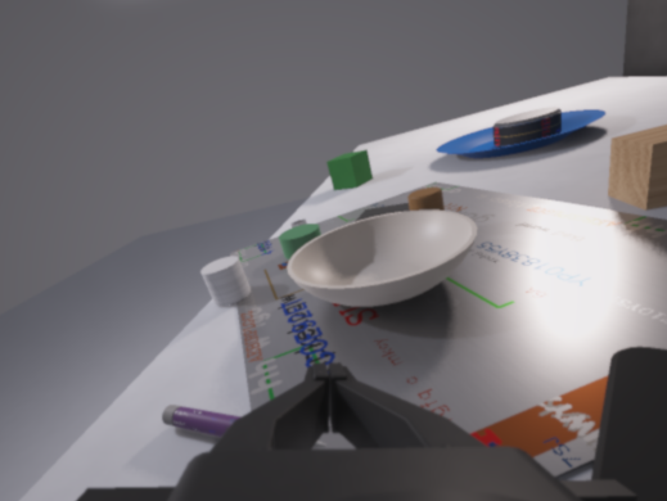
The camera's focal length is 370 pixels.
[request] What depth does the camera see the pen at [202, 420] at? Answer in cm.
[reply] 16.2 centimetres
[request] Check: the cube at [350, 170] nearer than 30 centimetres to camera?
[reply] Nope
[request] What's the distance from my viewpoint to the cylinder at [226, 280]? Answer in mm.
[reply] 297 millimetres
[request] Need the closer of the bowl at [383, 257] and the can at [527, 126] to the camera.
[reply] The bowl
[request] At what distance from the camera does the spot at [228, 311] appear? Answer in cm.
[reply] 29.6 centimetres
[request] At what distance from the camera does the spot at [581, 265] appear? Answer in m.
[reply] 0.231 metres
